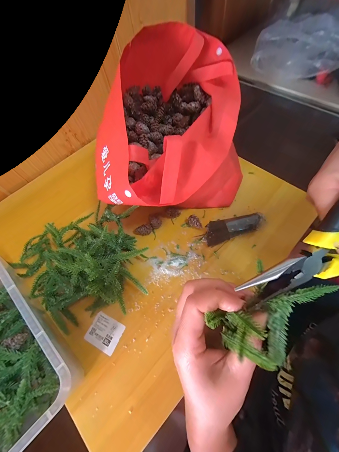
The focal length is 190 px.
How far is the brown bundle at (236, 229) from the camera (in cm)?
38.3
